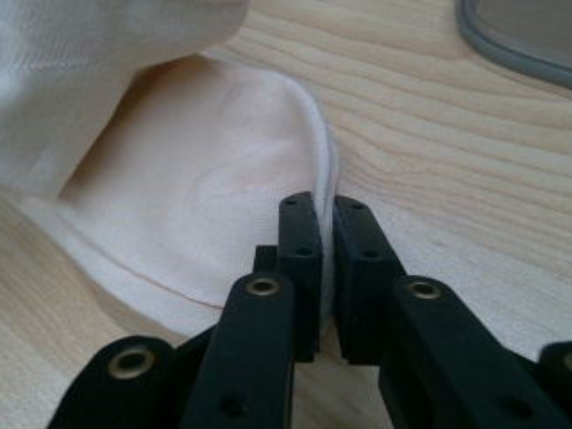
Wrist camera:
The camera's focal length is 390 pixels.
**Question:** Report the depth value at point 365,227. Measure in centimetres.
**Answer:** Point 365,227 sits about 8.3 cm away.

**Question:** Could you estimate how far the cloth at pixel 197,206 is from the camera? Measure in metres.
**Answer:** I'd estimate 0.109 m.

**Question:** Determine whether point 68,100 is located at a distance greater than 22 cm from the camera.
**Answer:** no

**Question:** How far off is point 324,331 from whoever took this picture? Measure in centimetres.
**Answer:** I'd estimate 8.9 cm.

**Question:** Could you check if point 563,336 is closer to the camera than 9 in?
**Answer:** yes

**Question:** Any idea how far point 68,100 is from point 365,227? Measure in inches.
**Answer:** 2.9 in

